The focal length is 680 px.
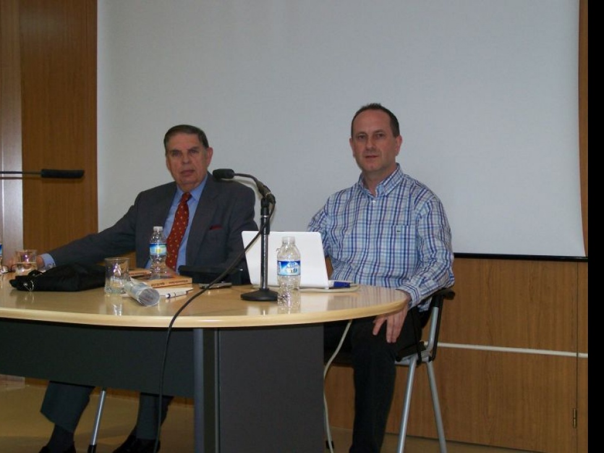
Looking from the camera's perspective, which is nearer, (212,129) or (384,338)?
(384,338)

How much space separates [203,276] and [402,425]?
95 cm

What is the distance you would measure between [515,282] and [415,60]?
1.20m

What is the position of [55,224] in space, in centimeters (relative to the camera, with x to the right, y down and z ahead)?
(-156, -2, 425)

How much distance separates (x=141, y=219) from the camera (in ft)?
10.8

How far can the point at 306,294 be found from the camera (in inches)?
84.7

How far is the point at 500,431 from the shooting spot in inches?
128

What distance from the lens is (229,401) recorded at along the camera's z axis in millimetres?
1735

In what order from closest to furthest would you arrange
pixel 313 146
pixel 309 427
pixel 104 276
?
pixel 309 427 < pixel 104 276 < pixel 313 146

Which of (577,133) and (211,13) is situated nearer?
(577,133)

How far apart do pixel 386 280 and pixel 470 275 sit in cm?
58

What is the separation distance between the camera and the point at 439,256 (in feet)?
9.15

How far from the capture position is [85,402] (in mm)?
2874

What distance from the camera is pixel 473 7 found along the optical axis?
3.33m

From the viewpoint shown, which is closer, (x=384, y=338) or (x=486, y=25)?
(x=384, y=338)

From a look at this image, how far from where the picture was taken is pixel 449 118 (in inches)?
133

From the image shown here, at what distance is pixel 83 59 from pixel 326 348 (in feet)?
8.39

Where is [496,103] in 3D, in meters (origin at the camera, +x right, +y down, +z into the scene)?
(0.93, -0.59, 3.28)

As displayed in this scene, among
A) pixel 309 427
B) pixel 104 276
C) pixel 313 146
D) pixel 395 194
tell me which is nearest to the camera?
pixel 309 427

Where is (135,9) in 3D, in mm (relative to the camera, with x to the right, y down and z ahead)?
(-1028, -1341, 4169)

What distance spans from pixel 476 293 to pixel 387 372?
0.93 metres

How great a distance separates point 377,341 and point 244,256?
1.97ft

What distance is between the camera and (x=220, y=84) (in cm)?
394
